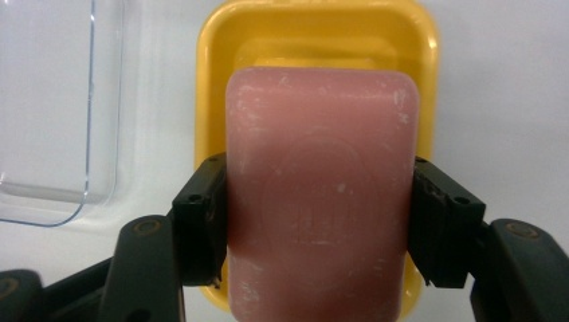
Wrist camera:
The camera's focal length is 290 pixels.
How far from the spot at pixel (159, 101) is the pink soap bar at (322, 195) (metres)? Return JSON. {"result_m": 0.124}
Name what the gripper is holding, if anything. The gripper is holding a pink bar that looks like soap.
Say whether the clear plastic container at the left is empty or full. Empty
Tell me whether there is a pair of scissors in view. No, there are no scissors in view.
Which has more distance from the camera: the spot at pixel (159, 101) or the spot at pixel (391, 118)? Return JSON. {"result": "spot at pixel (159, 101)"}
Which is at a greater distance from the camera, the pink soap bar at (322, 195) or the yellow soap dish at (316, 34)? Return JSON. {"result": "yellow soap dish"}
